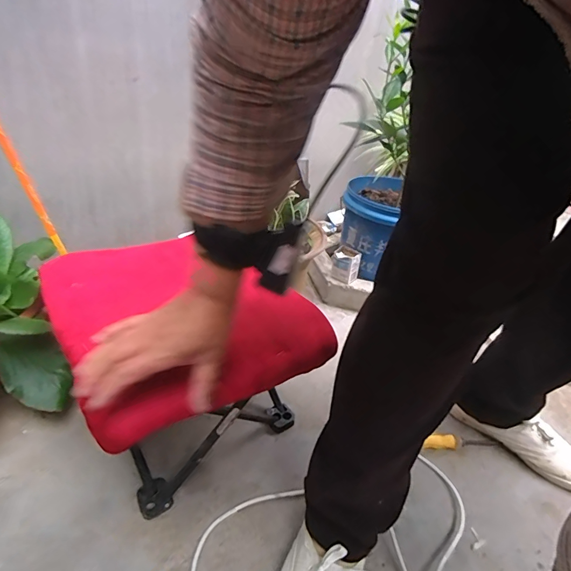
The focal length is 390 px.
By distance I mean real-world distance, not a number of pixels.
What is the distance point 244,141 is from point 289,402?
0.530m

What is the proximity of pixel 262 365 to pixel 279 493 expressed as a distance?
9.66 inches

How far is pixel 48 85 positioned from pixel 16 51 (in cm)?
6.0

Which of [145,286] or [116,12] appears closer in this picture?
[145,286]

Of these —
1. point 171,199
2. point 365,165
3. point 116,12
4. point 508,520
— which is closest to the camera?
point 508,520

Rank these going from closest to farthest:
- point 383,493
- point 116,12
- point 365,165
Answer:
1. point 383,493
2. point 116,12
3. point 365,165

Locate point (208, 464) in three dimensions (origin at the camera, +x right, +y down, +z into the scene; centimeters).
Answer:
(-12.1, 27.9, 60.6)

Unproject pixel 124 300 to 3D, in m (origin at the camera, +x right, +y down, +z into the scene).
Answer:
(-0.214, 0.020, 0.513)

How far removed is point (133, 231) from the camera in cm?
90.8

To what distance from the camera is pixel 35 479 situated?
1.843 ft

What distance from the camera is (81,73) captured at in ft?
2.271

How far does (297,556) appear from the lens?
0.474 meters

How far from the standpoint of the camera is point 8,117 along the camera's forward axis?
641 millimetres

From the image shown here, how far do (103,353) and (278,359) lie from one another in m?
0.194

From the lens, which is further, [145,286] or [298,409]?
[298,409]

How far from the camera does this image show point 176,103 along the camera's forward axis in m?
0.809

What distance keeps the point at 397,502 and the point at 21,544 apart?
0.479 m

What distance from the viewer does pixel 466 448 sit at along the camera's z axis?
2.219ft

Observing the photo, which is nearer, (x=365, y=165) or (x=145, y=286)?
(x=145, y=286)

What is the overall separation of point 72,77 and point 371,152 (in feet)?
2.582

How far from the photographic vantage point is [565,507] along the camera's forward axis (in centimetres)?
59.8

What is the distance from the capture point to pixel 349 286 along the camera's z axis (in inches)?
37.67

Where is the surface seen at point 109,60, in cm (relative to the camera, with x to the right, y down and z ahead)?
(-32.4, -41.4, 71.2)
